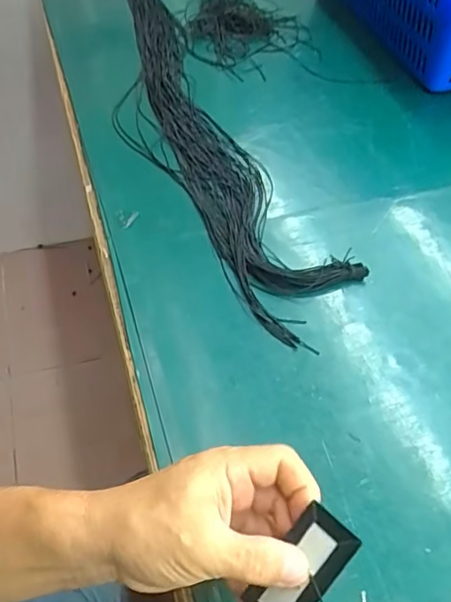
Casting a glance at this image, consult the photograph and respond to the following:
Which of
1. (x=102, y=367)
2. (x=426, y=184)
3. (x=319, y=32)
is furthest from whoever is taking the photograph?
(x=102, y=367)

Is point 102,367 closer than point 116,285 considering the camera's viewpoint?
No

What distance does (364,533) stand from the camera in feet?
1.264

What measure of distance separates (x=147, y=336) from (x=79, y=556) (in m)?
0.212

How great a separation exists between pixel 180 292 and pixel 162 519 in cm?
25.2

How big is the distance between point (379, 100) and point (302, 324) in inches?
14.77

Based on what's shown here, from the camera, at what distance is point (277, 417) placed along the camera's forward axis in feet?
1.431

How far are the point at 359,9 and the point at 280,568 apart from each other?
78.8cm

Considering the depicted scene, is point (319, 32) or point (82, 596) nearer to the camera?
point (82, 596)

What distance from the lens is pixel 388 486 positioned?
406mm

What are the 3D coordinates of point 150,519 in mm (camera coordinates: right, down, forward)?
(-40, 117, 293)

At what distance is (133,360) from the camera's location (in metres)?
0.467

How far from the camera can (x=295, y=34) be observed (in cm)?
82.2

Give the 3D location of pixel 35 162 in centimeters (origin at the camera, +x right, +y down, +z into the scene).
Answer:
(-49.7, -36.3, 143.6)

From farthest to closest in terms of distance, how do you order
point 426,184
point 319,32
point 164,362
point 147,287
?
1. point 319,32
2. point 426,184
3. point 147,287
4. point 164,362

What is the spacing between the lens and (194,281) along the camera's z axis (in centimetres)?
51.8

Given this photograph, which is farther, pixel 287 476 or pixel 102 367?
pixel 102 367

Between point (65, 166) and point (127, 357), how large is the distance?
112.7 cm

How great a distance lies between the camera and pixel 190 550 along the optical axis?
0.286 m

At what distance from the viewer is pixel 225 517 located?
312 millimetres

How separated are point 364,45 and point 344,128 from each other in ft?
0.672

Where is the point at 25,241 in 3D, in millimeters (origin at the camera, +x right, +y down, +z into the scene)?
(-578, -171, 1578)

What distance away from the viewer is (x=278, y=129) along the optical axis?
682mm
